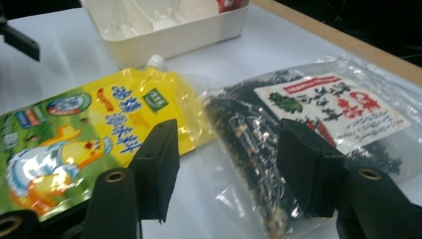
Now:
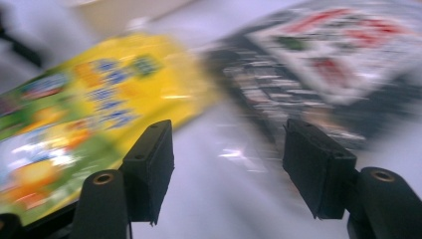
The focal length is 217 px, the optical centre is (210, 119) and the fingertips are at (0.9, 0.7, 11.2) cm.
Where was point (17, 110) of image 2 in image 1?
[39, 123]
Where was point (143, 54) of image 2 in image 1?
[155, 88]
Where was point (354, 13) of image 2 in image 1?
[345, 84]
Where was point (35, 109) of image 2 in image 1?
[56, 124]
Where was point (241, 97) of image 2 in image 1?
[236, 144]
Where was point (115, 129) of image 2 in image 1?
[125, 154]
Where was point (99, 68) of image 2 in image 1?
[115, 94]
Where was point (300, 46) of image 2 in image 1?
[296, 107]
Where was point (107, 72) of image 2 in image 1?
[123, 99]
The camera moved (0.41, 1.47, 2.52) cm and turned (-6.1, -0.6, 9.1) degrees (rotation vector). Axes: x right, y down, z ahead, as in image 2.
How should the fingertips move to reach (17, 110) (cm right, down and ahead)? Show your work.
Match in image 1: (39, 123)
Lens distortion: small
With the camera's turn undone = (39, 123) rotated by (6.1, 0.6, -9.1) degrees = (44, 127)
Shift in x = 44 − 17 = 27 px
Pixels from centre = 44 − 210 = -166 px
Depth = (focal length × move right − pixels from centre × move ahead) / shift = (217 × 0.41 − (-166) × 2.52) / 27 = (88.97 − (-418.32)) / 27 = 507.29 / 27 = 18.8 cm
Right of the camera ≈ -16.9 cm
Down from the camera ≈ -0.8 cm
Offset = (right, down, depth) − fingertips = (-16.9, -0.8, 18.8) − (0.9, 0.7, 11.2) = (-17.8, -1.5, 7.6) cm
Between the fingers? no
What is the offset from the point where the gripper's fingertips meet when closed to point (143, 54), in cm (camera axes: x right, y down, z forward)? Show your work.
Match in image 1: (155, 88)
Lens distortion: small
With the camera's turn undone = (155, 88) rotated by (6.1, 0.6, -9.1) degrees = (150, 73)
Shift in y = 73 − 54 = 19 px
Pixels from centre = 73 − 119 = -46 px
Depth = (focal length × move down − pixels from centre × move ahead) / shift = (217 × 1.47 − (-46) × 2.52) / 19 = (318.99 − (-115.92)) / 19 = 434.91 / 19 = 22.9 cm
Right of the camera = (x − centre x) × depth / focal length = (143 − 210) × 22.9 / 217 = -7.1 cm
Down from the camera = (y − centre y) × depth / focal length = (54 − 119) × 22.9 / 217 = -6.9 cm
Offset = (right, down, depth) − fingertips = (-7.1, -6.9, 22.9) − (0.9, 0.7, 11.2) = (-8.0, -7.6, 11.7) cm
Between the fingers? no
